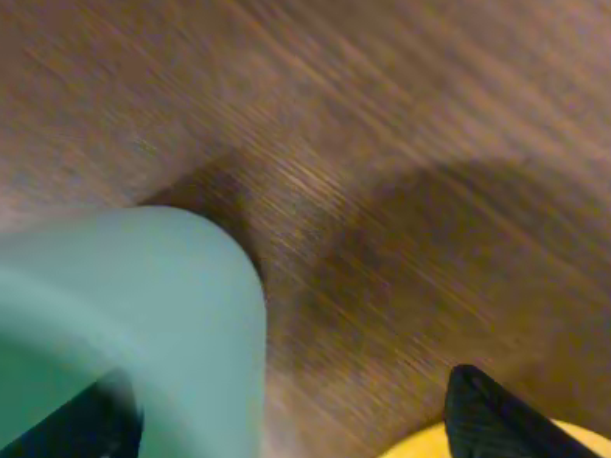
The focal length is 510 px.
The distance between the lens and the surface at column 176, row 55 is 13 cm.
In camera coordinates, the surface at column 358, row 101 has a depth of 13 cm.
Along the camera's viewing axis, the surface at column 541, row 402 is 14 cm out.
